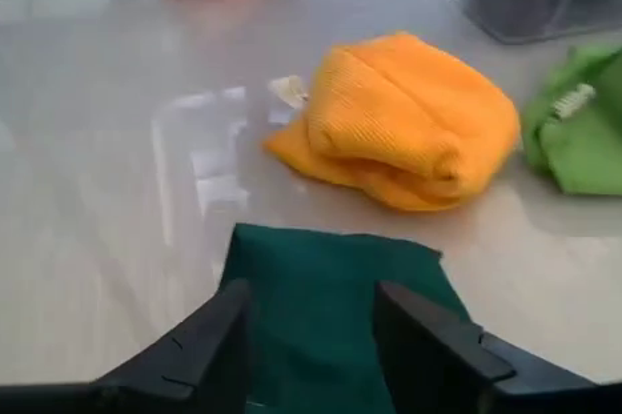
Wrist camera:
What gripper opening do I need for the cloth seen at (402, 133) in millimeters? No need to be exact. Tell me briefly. Close to 114 mm.
